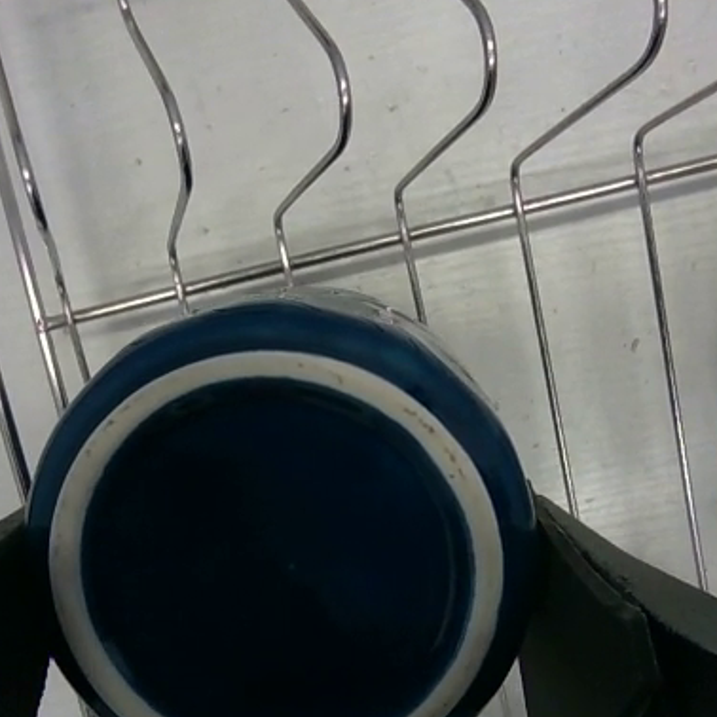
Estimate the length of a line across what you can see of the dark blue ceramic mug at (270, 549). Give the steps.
Real size ≈ 7.6 cm
Opposite edges: (54, 600), (527, 490)
Apparent size = sqrt((527 - 54)^2 + (600 - 490)^2) = 486 px
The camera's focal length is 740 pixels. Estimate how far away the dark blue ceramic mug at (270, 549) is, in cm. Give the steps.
Depth = focal length * real size / apparent size = 740 * 7.6 / 486 = 11.6 cm
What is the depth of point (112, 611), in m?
0.12
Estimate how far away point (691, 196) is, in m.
0.21
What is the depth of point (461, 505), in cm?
11.0
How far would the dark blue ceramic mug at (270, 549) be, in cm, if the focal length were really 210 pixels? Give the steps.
Depth = focal length * real size / apparent size = 210 * 7.6 / 486 = 3.3 cm
